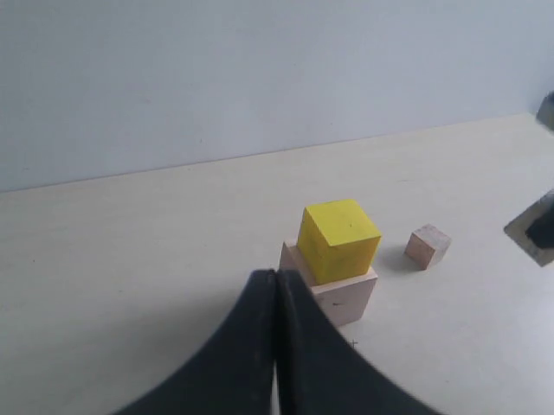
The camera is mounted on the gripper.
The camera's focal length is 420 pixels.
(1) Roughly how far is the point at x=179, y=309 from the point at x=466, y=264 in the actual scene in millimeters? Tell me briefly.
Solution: The Euclidean distance from the point at x=179, y=309 to the point at x=466, y=264 measures 394 millimetres.
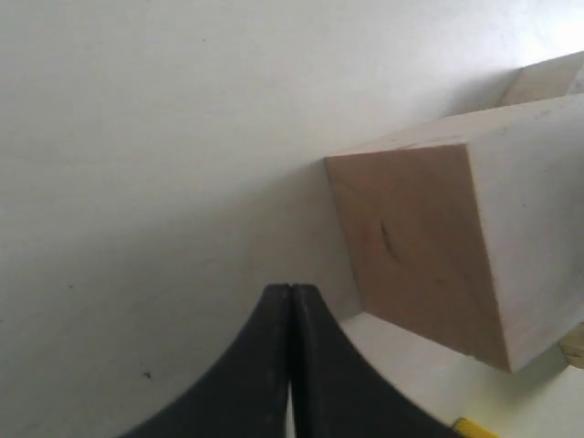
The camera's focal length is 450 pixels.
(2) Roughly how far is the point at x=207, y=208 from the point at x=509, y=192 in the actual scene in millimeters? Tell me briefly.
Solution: The Euclidean distance from the point at x=207, y=208 to the point at x=509, y=192 measures 108 millimetres.
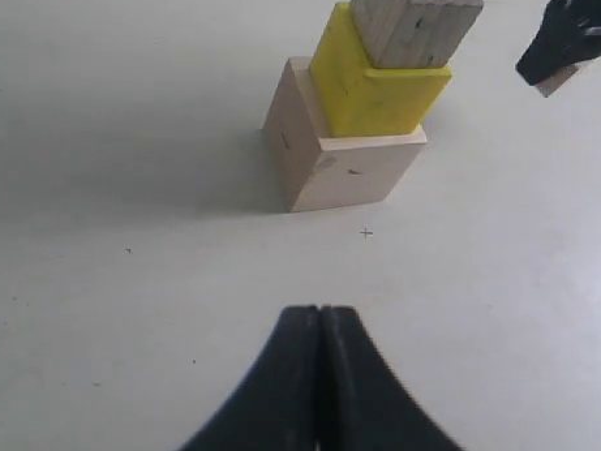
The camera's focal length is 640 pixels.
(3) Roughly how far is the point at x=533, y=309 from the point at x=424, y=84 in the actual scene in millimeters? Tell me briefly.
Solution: The Euclidean distance from the point at x=533, y=309 to the point at x=424, y=84 measures 203 millimetres.
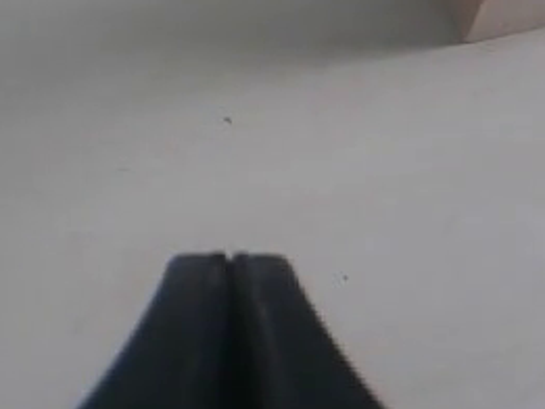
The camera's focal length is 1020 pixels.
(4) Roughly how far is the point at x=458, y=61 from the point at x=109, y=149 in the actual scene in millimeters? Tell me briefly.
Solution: The Euclidean distance from the point at x=458, y=61 to the point at x=109, y=149 measures 160 millimetres.
